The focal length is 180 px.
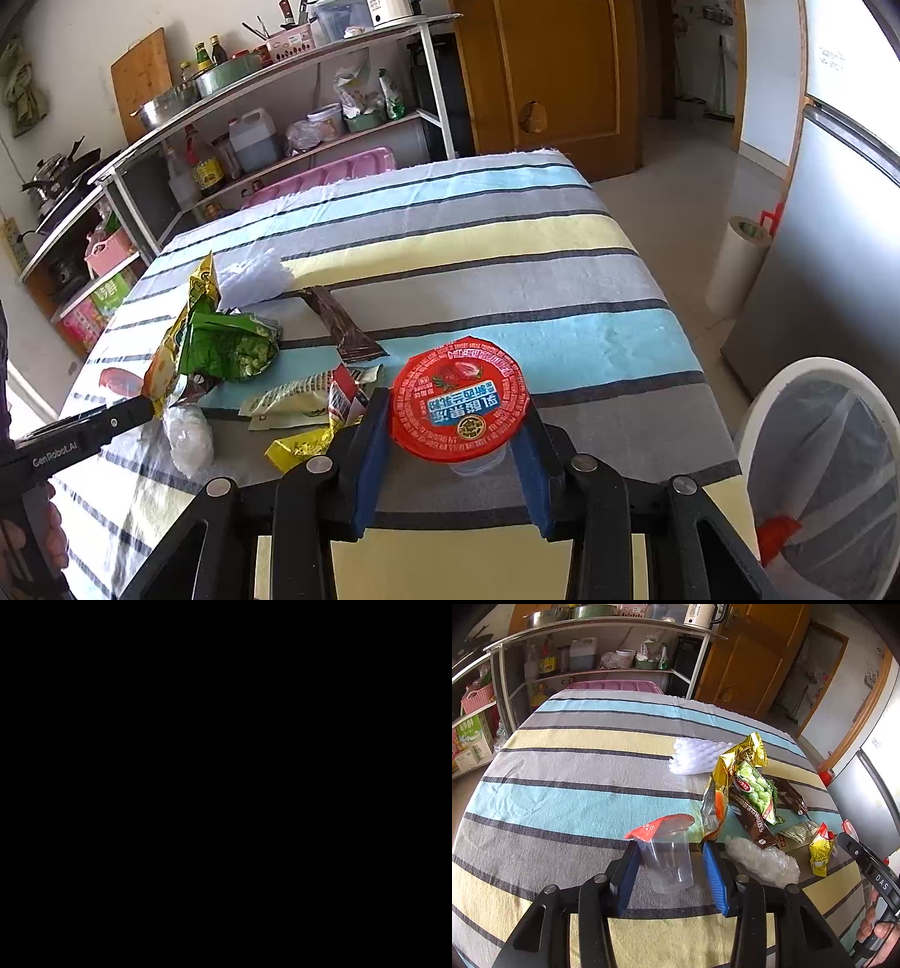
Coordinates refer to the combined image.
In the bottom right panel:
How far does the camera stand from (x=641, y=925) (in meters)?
0.087

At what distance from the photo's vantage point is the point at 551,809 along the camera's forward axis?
0.404ft

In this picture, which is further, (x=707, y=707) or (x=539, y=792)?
(x=707, y=707)

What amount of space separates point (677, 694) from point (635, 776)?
113.5 cm

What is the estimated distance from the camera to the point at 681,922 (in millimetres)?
93

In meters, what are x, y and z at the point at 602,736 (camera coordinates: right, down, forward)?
(-0.091, -0.064, 0.201)

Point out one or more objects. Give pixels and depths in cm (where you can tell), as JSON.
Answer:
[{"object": "clear plastic cup", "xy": [668, 864]}, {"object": "striped tablecloth", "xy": [575, 782], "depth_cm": 14.8}]

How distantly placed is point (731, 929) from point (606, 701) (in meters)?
0.352

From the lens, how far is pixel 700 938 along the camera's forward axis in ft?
0.285

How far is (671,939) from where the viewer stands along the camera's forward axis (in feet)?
0.275

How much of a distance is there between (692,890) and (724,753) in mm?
119

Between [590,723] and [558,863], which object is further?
[590,723]

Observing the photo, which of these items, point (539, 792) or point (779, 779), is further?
point (779, 779)

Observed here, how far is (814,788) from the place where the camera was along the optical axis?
0.849ft

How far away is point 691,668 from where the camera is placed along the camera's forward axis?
925mm

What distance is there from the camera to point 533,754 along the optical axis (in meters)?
0.156

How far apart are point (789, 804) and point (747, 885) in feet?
0.582

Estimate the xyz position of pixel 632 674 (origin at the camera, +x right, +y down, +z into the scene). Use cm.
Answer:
(-27.4, -73.3, 95.0)
